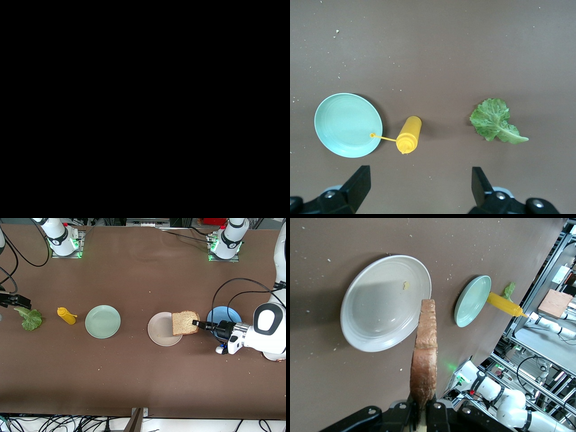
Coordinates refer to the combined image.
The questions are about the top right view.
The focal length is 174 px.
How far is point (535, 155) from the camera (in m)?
0.534
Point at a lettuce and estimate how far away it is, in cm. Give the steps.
Position in the image: (493, 120)
Edge pixels: (481, 102), (506, 142)
Span in pixels = √((506 - 481)² + (142 - 102)²) = 47 px
True span ≈ 14.0 cm
Depth = focal length × true span / span in pixels = 174 × 14.0 / 47 = 51.8 cm
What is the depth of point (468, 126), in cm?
51.7
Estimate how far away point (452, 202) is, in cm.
58.1
